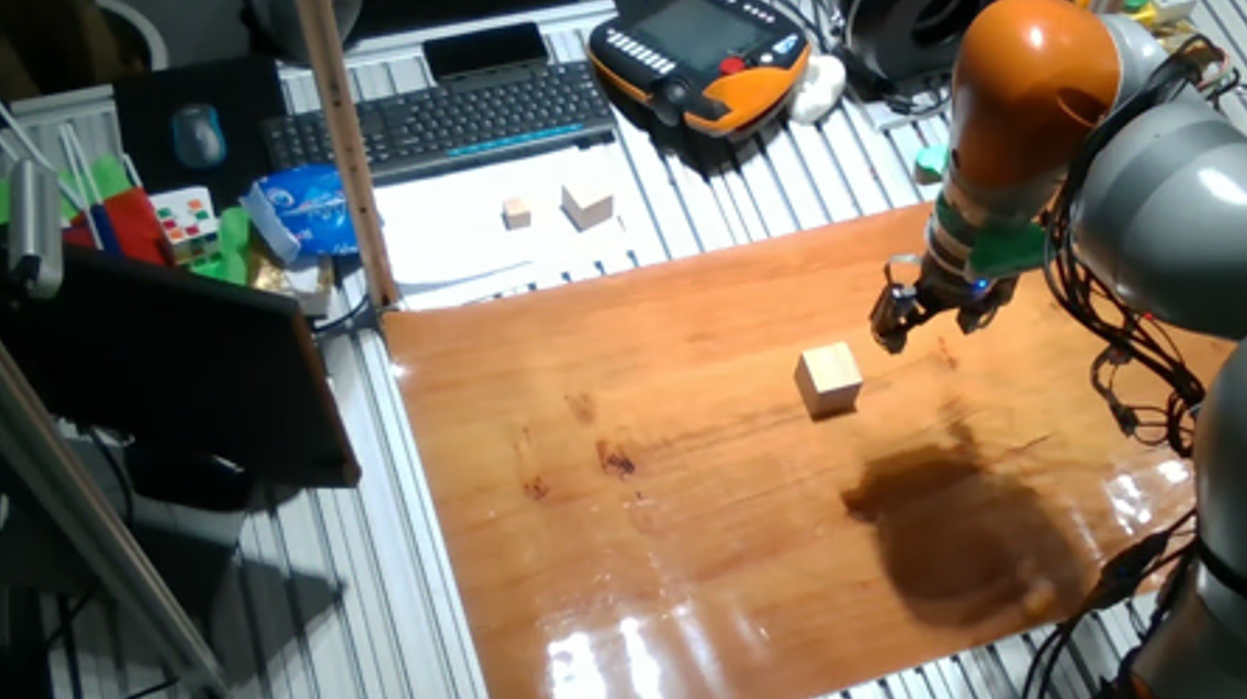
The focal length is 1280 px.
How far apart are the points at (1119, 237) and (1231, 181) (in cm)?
7.8
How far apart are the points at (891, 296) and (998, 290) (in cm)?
13.7
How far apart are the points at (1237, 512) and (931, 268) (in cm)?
51.9
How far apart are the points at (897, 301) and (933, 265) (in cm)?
5.1
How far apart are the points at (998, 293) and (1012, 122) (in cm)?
34.9
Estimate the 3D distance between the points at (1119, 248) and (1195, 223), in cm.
5.5
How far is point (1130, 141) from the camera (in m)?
0.868
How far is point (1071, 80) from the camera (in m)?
0.948
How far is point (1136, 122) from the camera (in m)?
0.880
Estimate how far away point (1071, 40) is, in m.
0.946
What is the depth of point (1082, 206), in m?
0.894
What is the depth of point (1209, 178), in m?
0.826
